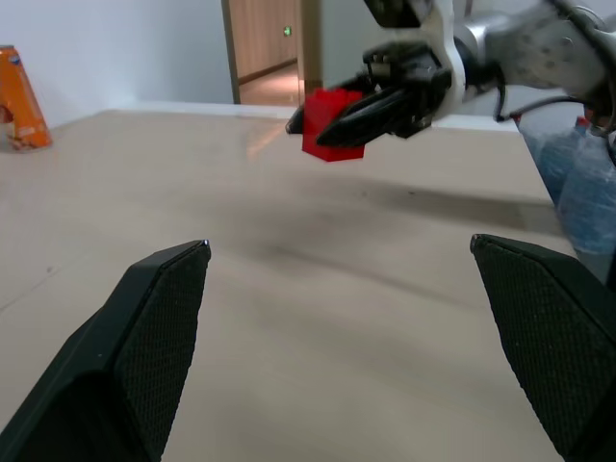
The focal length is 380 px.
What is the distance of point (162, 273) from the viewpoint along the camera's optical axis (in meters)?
0.07

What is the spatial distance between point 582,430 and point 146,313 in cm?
7.6

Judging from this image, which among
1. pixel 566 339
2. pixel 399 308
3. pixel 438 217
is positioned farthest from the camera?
pixel 438 217

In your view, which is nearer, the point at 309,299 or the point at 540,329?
the point at 540,329

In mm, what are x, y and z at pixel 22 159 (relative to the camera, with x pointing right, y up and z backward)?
(-434, 110, -563)

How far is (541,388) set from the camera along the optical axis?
0.237ft

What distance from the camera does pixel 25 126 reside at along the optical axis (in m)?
0.56

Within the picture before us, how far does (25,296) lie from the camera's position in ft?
0.90

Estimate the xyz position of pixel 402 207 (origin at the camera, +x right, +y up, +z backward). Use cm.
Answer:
(8.9, 2.3, -36.2)

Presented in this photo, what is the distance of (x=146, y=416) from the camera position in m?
0.06

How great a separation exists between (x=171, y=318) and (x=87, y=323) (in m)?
0.01

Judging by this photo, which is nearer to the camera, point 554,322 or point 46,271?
point 554,322

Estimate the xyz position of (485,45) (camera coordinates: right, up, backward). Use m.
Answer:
(0.132, 0.139, -0.280)

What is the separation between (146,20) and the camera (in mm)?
844

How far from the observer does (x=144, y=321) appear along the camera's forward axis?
0.209ft

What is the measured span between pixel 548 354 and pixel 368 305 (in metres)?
0.18

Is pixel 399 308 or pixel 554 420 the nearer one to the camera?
pixel 554 420

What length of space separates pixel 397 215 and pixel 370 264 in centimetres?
8.3

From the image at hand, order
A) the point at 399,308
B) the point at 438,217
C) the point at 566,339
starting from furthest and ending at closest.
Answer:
1. the point at 438,217
2. the point at 399,308
3. the point at 566,339

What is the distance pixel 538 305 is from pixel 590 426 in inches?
0.85

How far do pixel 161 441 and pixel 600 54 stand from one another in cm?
33.8

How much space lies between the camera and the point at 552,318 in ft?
0.23

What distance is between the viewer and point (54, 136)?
2.162 ft
